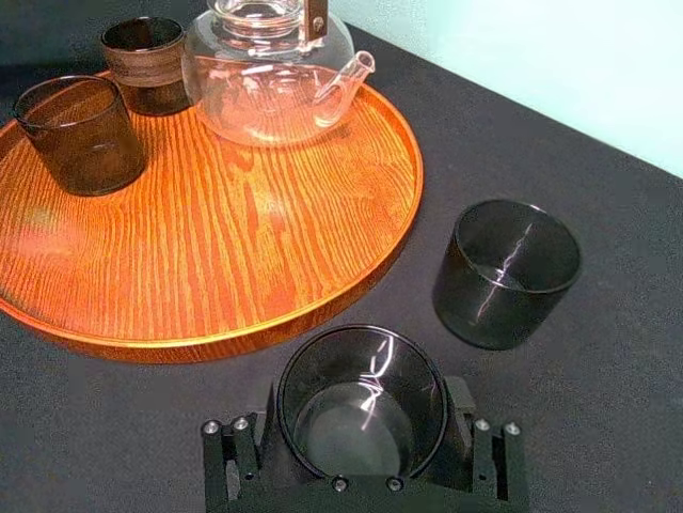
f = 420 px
1. Please tell me whether the dark cup at (510, 264) or the spout at (333, 100) is farther from the camera.
the spout
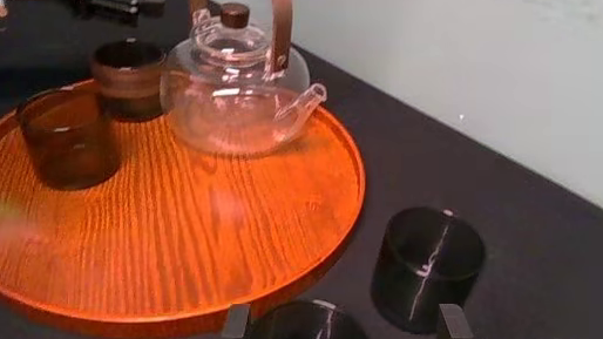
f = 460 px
2. Please tell me whether the dark cup at (432, 257) or the spout at (291, 119) is farther from the camera.
the spout
